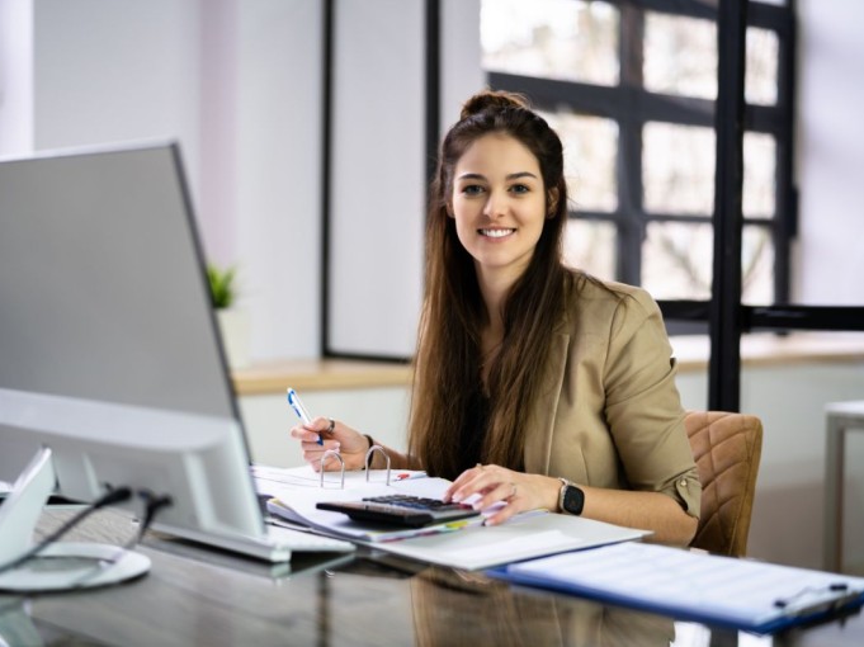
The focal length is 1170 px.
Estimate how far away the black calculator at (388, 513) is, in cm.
131.3
